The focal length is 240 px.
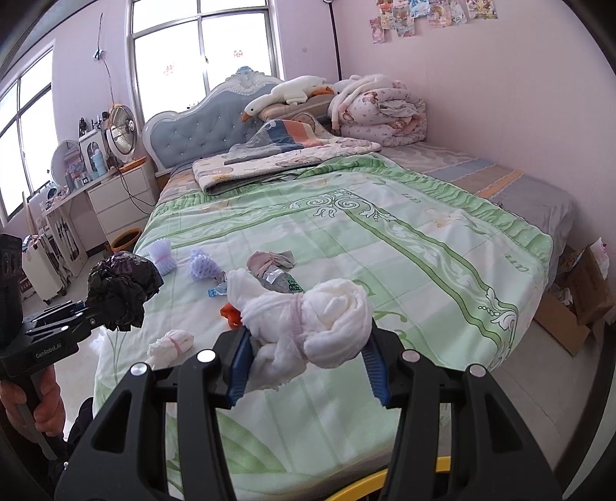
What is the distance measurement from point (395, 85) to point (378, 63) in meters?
0.584

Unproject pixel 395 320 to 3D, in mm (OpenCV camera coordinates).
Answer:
(120, 97, 305)

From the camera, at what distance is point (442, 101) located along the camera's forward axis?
1.218 m

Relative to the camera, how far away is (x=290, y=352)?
83 millimetres

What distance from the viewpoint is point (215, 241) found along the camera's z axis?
542 millimetres

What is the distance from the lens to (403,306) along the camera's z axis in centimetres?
32.0

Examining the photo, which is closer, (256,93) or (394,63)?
(394,63)

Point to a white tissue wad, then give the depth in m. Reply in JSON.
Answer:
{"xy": [312, 320], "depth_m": 0.087}

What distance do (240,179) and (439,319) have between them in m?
0.839

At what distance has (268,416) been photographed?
0.694 ft

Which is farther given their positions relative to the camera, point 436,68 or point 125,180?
point 125,180

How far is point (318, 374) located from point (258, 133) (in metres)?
1.643

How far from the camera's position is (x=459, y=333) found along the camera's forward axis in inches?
10.74

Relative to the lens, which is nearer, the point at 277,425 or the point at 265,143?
the point at 277,425

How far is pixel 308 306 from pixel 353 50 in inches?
103.56

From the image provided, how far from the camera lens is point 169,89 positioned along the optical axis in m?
1.575

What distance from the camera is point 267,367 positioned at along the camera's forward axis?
85 mm

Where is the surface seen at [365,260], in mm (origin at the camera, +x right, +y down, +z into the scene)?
(100, 18, 419)

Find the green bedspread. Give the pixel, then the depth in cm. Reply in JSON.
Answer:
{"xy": [385, 247], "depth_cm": 45.0}
